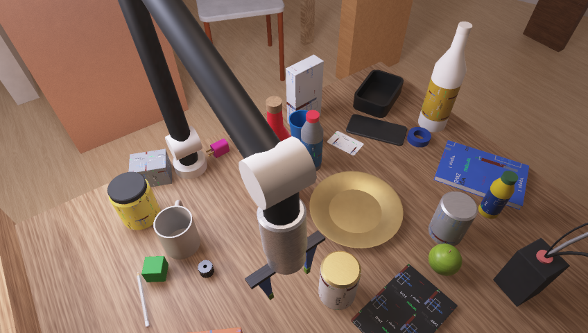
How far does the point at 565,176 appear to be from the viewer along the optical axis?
6.170 ft

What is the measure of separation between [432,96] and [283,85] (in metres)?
1.411

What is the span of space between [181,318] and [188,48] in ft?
1.736

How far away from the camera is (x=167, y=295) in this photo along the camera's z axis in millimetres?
806

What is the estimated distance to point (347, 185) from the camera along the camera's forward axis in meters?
0.975

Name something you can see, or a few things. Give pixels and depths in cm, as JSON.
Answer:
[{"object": "plate", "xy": [356, 209], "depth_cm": 93.3}, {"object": "cube", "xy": [154, 268], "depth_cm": 80.2}, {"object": "book", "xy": [479, 171], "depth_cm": 98.9}, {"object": "bottle", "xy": [498, 195], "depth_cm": 85.8}]

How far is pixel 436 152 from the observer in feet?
3.460

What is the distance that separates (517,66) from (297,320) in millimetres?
2350

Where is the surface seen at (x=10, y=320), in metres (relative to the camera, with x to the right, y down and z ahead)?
(-0.479, 0.260, 0.674)

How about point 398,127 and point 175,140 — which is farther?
point 398,127

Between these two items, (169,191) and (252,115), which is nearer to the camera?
(252,115)

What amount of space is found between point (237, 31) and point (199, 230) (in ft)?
6.982

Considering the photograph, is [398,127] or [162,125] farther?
[162,125]

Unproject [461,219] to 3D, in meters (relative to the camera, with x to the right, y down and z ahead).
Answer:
(0.332, 0.105, 0.790)

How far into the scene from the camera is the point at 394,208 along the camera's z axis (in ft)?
3.024

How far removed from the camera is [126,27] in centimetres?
172.9

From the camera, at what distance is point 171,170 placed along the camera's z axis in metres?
1.019

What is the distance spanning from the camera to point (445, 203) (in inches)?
32.01
